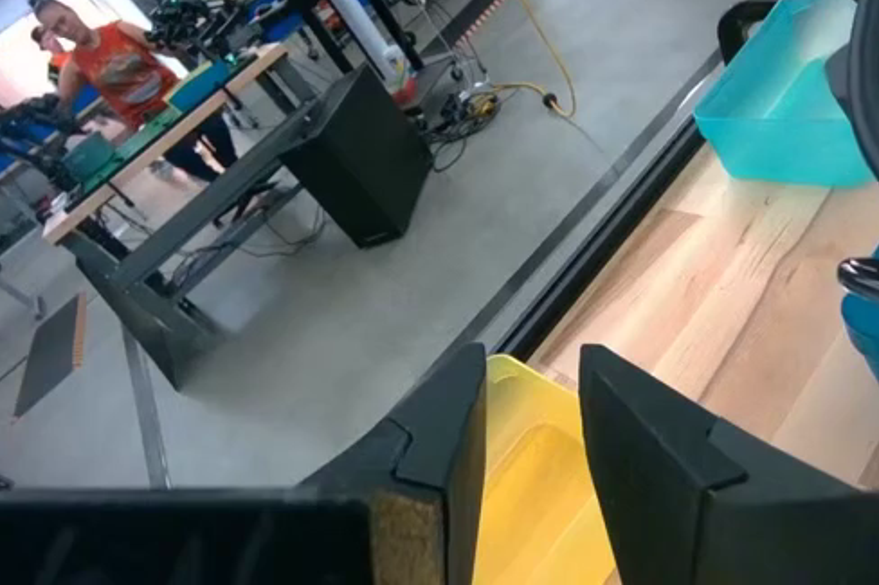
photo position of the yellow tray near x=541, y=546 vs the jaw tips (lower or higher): Lower.
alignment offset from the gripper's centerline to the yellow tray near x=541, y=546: Right by 2.5 cm, down by 21.8 cm.
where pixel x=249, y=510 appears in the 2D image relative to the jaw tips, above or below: Below.
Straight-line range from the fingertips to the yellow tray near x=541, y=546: 27.9 cm.
